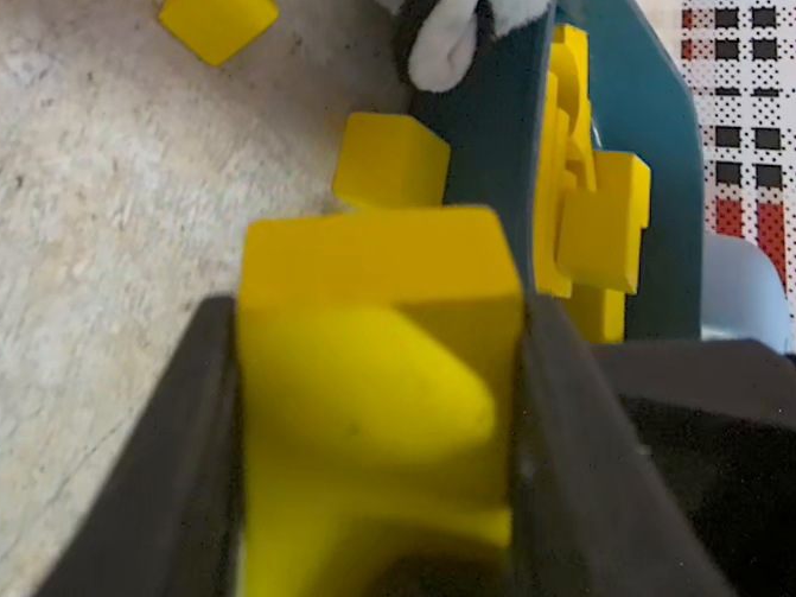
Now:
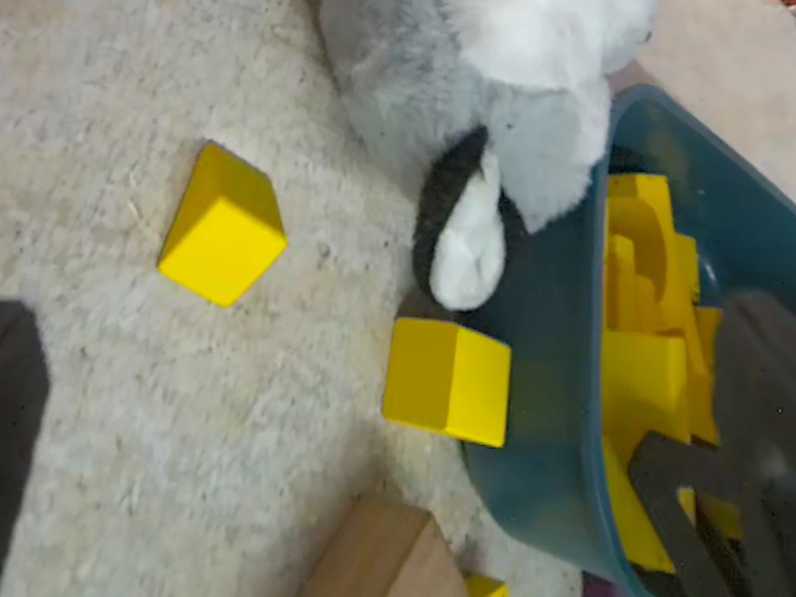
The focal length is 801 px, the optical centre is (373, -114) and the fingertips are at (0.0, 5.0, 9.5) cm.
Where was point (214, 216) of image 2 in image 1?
out of view
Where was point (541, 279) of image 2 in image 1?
[494, 83]
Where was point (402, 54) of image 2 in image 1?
out of view
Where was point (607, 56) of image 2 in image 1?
out of view
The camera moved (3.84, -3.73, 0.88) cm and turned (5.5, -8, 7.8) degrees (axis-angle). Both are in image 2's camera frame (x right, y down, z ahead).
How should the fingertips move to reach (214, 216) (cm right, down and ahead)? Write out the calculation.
Match in image 1: out of view, so can't triangulate
Depth ≈ 22.9 cm
Right of the camera ≈ -4.6 cm
Down from the camera ≈ 8.9 cm
From the fingertips = (right, down, depth) - fingertips = (-4.6, 8.9, 22.9) - (0.0, 5.0, 9.5) = (-4.6, 3.9, 13.4) cm
Between the fingers? no
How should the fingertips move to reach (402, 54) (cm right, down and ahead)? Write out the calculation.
Match in image 1: out of view, so can't triangulate
Depth ≈ 24.0 cm
Right of the camera ≈ 0.9 cm
Down from the camera ≈ 4.7 cm
From the fingertips = (right, down, depth) - fingertips = (0.9, 4.7, 24.0) - (0.0, 5.0, 9.5) = (0.9, -0.3, 14.5) cm
Between the fingers? no
